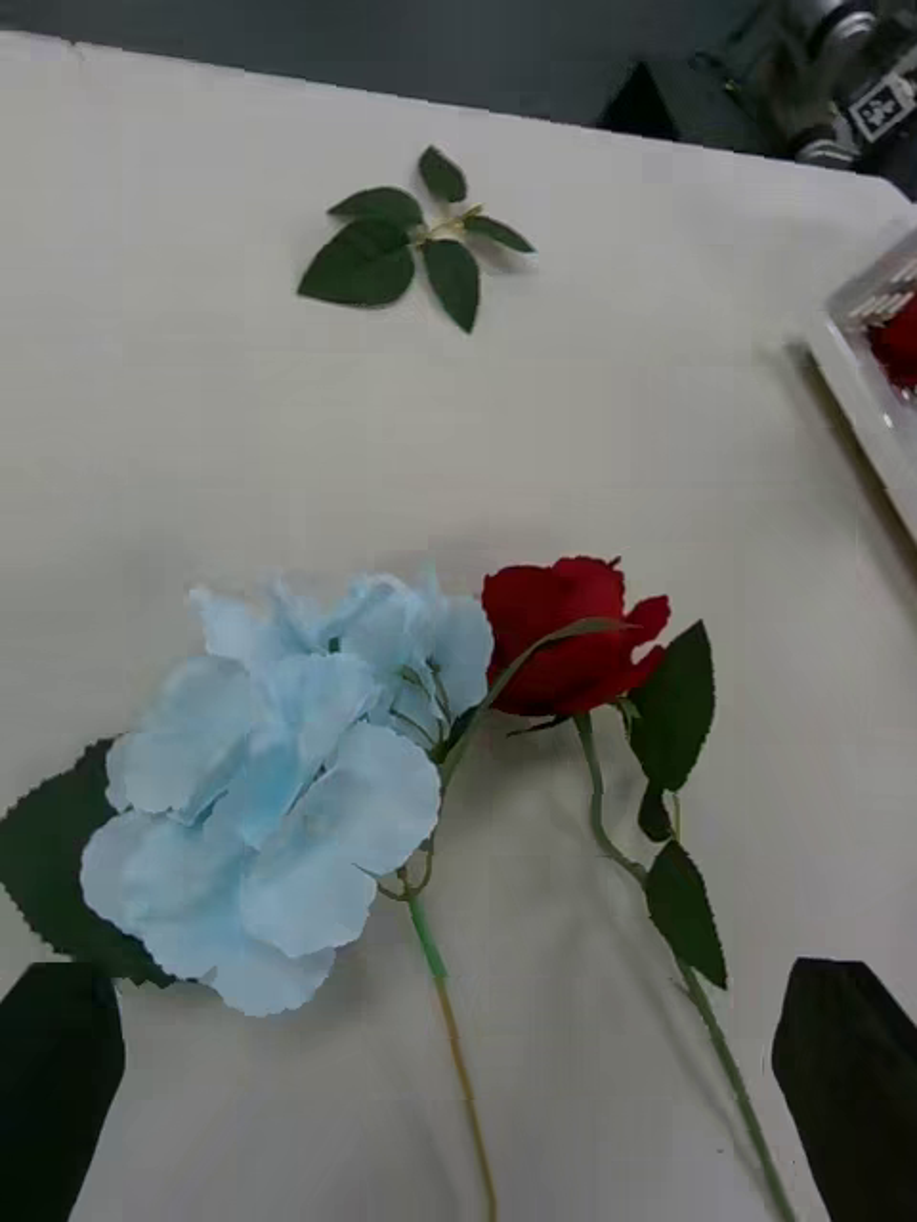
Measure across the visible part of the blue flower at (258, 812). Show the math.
Real span: about 13.2 cm
Opposite edges: (173, 972), (385, 577)
Span in pixels = sqrt((385 - 173)^2 + (972 - 577)^2) = 448 px
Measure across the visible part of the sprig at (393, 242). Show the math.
Real span: about 9.0 cm
Opposite edges: (343, 202), (478, 309)
Span in pixels = sqrt((478 - 343)^2 + (309 - 202)^2) = 172 px
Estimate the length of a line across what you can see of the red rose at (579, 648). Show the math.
Real span: about 6.5 cm
Opposite edges: (572, 557), (585, 712)
Span in pixels = sqrt((585 - 572)^2 + (712 - 557)^2) = 156 px
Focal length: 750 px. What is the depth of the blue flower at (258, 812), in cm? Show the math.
Distance = focal length * real span / span in pixels = 750 * 13.2 / 448 = 22.1 cm
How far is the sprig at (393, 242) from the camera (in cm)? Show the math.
Distance = focal length * real span / span in pixels = 750 * 9.0 / 172 = 39.2 cm
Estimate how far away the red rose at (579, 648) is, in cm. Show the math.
Distance = focal length * real span / span in pixels = 750 * 6.5 / 156 = 31.2 cm
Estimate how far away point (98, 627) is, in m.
0.27
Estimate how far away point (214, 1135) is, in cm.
23.5
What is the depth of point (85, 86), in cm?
34.5
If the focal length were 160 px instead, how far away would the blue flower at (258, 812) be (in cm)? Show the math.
Distance = focal length * real span / span in pixels = 160 * 13.2 / 448 = 4.7 cm
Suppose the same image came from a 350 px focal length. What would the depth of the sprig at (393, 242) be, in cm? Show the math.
Distance = focal length * real span / span in pixels = 350 * 9.0 / 172 = 18.3 cm
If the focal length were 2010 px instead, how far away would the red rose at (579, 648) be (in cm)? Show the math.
Distance = focal length * real span / span in pixels = 2010 * 6.5 / 156 = 83.8 cm
